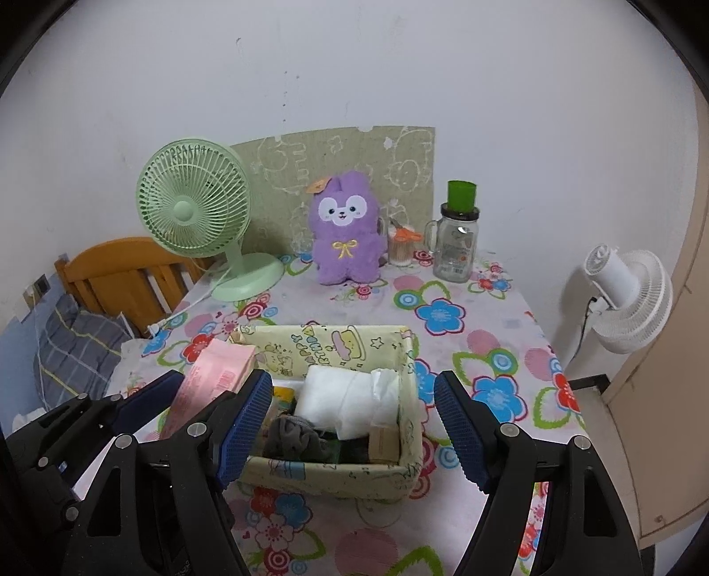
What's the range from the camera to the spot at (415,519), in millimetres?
Relative to the camera, the spot at (415,519) sits at a depth of 195 millimetres.

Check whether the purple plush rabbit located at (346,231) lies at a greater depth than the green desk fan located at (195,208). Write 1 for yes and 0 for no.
1

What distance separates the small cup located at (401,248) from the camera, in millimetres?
In this image, the depth of the small cup located at (401,248) is roughly 528 millimetres.

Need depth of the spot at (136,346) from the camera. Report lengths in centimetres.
The spot at (136,346) lies at roughly 56.6 centimetres from the camera.

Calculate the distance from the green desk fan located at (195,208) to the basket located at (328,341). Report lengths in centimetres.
As the crow flies, the green desk fan located at (195,208) to the basket located at (328,341) is 28.9 centimetres.

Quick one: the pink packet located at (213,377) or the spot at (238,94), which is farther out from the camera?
Of the spot at (238,94) and the pink packet located at (213,377), the one with the larger depth is the spot at (238,94).

